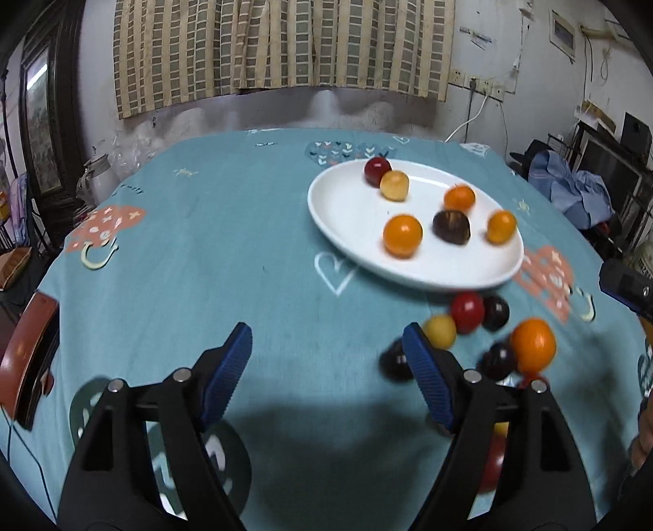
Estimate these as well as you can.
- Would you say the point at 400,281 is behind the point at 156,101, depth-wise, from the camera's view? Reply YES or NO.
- NO
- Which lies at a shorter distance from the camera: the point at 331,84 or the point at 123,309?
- It's the point at 123,309.
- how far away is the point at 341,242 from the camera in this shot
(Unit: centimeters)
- The camera is 20.1 cm from the point at 341,242.
